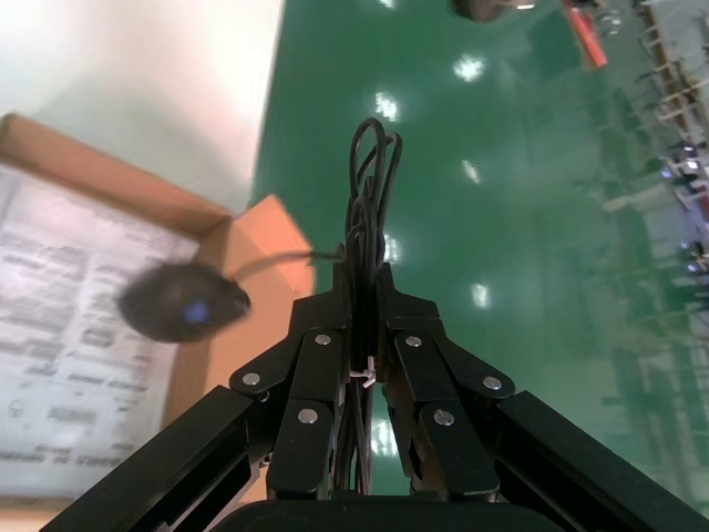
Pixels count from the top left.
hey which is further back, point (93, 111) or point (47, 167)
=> Point (93, 111).
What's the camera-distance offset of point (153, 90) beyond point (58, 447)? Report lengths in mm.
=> 131 millimetres.
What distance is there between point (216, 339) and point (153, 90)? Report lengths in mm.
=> 248 millimetres.
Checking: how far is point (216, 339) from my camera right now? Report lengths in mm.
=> 379 millimetres.
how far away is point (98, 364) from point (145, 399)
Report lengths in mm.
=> 44 millimetres.
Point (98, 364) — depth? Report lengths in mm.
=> 349 millimetres.
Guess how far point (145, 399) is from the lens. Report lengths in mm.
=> 362 millimetres.
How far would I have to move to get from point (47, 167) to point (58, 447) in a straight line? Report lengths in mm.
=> 201 millimetres.
